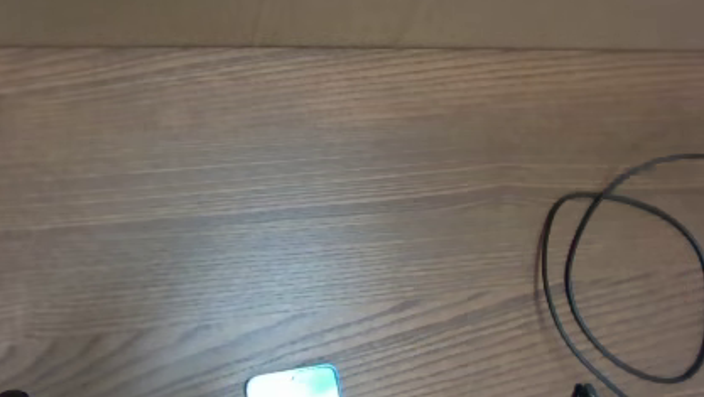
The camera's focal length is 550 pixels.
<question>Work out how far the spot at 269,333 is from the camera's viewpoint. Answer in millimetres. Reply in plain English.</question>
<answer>The camera sees the spot at 269,333 at a depth of 450 mm.</answer>
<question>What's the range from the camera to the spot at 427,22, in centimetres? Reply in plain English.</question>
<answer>The spot at 427,22 lies at roughly 55.0 cm from the camera.</answer>
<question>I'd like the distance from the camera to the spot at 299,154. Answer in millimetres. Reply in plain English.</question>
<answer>The camera sees the spot at 299,154 at a depth of 510 mm.</answer>
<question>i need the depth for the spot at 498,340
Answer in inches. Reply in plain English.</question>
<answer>From where the picture was taken, the spot at 498,340 is about 20.1 in away.</answer>
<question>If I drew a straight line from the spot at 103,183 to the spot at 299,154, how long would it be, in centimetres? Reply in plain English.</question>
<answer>Between the spot at 103,183 and the spot at 299,154, the distance is 17.4 cm.</answer>
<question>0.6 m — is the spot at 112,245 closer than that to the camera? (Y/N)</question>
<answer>Y</answer>
